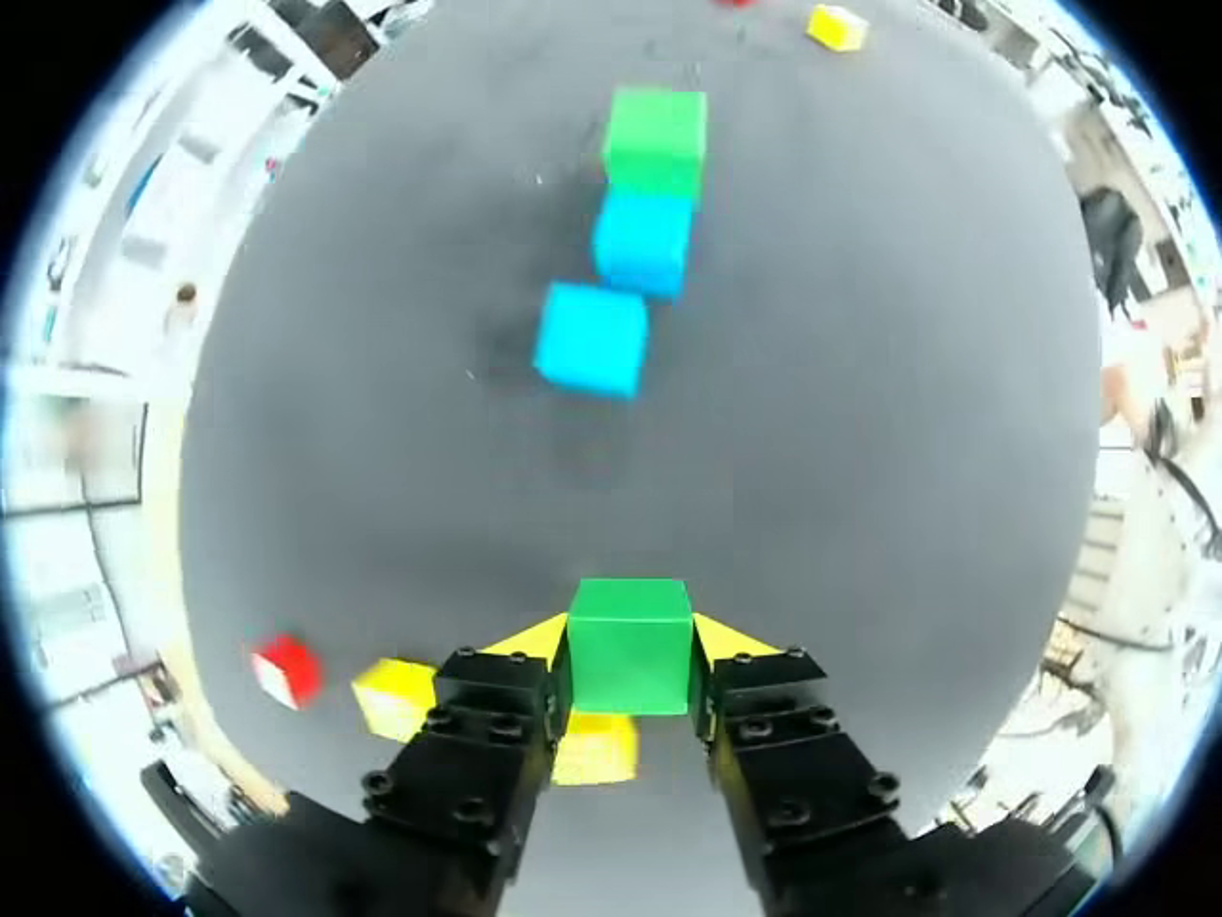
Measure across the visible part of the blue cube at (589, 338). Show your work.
True size: about 3.5 cm
Edge pixels: (541, 329), (646, 350)
Size in pixels = sqrt((646 - 541)^2 + (350 - 329)^2) = 107 px
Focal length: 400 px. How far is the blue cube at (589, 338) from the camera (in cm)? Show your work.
Distance from the camera = focal length * true size / size in pixels = 400 * 3.5 / 107 = 13.1 cm
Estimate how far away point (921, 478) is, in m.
0.144
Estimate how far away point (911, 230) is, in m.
0.140
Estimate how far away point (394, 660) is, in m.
0.163
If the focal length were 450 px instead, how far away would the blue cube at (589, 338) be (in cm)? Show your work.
Distance from the camera = focal length * true size / size in pixels = 450 * 3.5 / 107 = 14.7 cm
